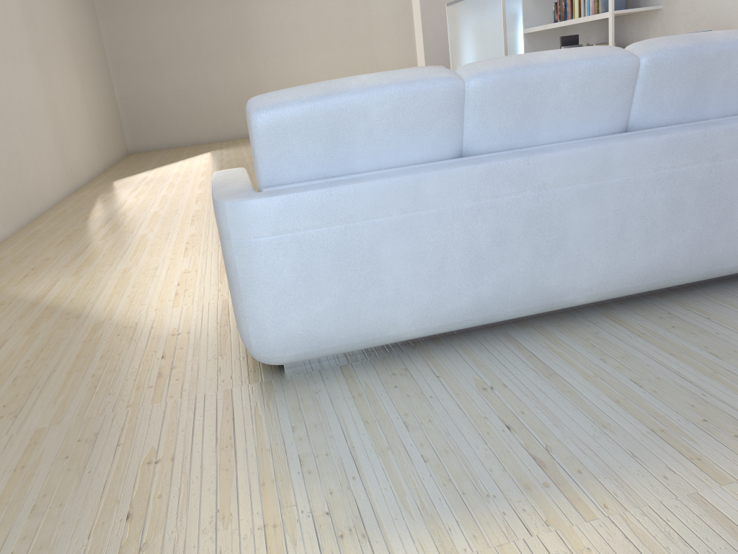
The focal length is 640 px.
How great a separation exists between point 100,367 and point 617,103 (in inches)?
76.3

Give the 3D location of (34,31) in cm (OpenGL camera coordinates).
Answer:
(-349, 256, -667)

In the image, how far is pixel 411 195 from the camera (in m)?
1.85

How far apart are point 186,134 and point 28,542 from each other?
35.8 feet

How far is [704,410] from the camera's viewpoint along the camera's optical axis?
1.53 meters

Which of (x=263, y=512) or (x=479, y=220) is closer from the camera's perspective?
(x=263, y=512)

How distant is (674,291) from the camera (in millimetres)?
2259

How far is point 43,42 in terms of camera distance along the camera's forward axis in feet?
22.8

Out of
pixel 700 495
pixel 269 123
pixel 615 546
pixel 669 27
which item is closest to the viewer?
pixel 615 546

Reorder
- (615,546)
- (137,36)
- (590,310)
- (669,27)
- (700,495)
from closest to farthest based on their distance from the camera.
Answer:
(615,546), (700,495), (590,310), (669,27), (137,36)

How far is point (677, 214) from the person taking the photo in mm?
2060

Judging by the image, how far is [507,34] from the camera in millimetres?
6570

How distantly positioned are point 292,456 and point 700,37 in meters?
1.80

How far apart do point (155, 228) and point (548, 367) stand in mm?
3417

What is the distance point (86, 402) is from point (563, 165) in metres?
1.63

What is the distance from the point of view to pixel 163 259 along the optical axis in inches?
142

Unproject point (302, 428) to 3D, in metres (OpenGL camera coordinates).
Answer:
(-0.17, -0.40, -1.68)

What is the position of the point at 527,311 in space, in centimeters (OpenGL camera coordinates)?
(51, -11, -207)

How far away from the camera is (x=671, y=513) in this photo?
3.99 ft

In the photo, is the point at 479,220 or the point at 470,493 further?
the point at 479,220

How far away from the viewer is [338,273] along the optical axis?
6.11ft

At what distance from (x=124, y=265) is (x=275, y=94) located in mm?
2131

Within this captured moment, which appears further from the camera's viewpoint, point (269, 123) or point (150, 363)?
point (150, 363)
